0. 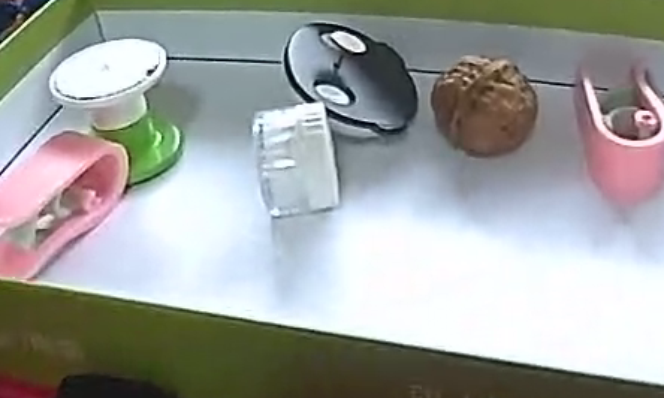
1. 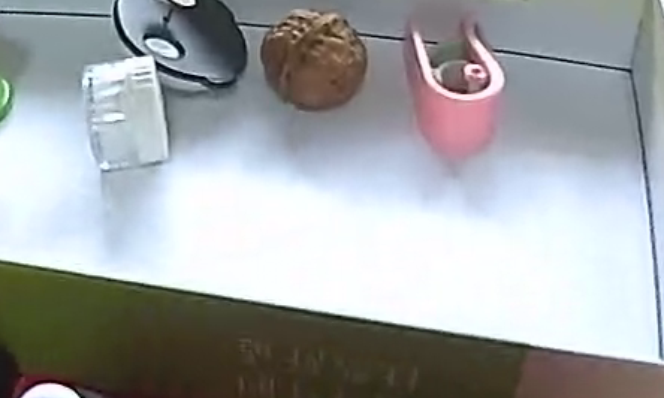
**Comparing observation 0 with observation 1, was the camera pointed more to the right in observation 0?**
No.

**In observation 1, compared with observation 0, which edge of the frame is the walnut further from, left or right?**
Right.

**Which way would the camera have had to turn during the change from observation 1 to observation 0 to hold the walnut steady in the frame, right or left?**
Right.

